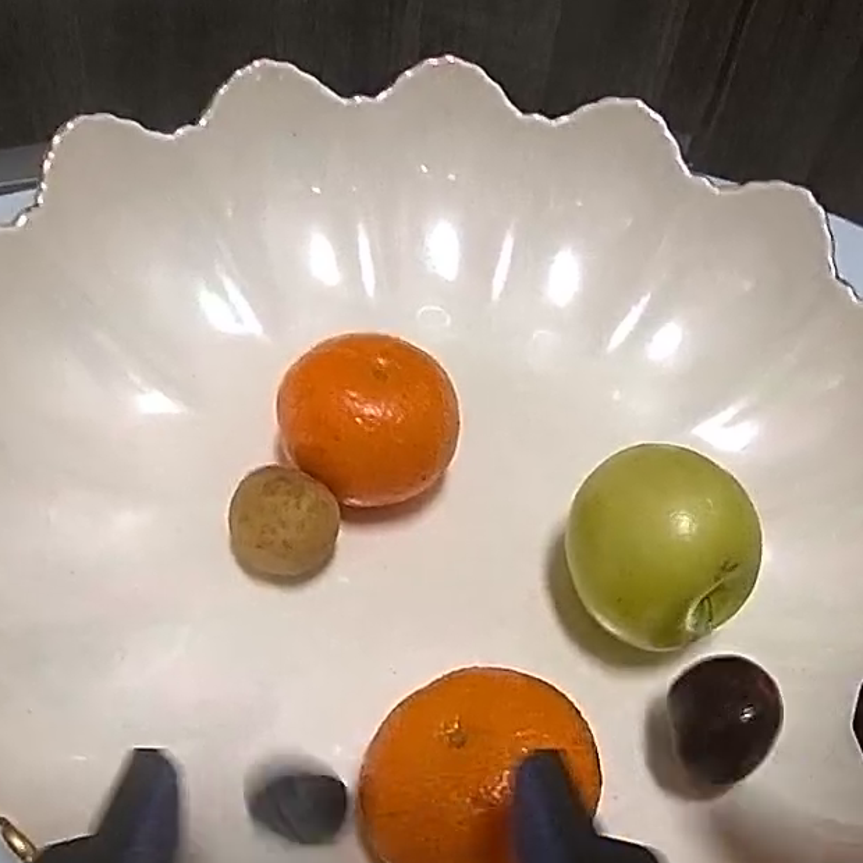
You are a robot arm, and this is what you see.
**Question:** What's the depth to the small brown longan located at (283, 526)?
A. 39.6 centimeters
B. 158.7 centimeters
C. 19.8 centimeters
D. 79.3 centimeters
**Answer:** C.

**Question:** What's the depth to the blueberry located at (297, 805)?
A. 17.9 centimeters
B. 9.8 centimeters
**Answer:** A.

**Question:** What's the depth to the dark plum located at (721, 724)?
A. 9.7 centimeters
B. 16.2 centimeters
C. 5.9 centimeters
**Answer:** B.

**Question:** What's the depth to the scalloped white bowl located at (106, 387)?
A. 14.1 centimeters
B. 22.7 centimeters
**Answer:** B.

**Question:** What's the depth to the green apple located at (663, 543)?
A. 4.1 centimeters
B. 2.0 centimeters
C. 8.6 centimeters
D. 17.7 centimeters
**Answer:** D.

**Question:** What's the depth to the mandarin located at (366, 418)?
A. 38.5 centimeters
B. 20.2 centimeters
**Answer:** B.

